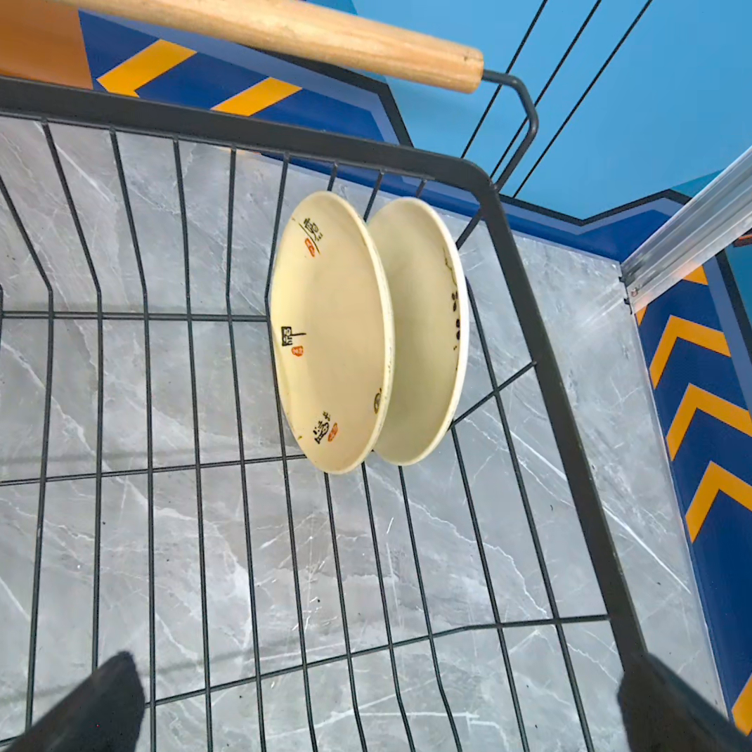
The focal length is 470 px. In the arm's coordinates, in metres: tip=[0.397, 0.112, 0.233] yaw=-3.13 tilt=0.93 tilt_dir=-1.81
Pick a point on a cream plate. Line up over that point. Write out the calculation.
Cream plate: pixel (332, 323)
Going straight down, the gripper lands at: (269, 652)
Offset right in the picture ≈ 0.017 m
Offset up in the picture ≈ 0.183 m
Picture right, in the arm's axes = (cos(yaw), sin(yaw)) = (cos(-3.13), sin(-3.13)) = (-1.000, -0.012)
Picture up, in the arm's axes = (-sin(yaw), cos(yaw)) = (0.012, -1.000)
Move = offset right · picture right + offset up · picture up = 0.017 · (-1.000, -0.012) + 0.183 · (0.012, -1.000) = (-0.015, -0.183) m
Target = tip + move = (0.397, 0.112) + (-0.015, -0.183) = (0.382, -0.071) m
Length of the move = √((-0.015)² + (-0.183)²) = 0.184 m
Lined up to begin with (within 0.02 m)? 0.184 ≥ 0.02, so no
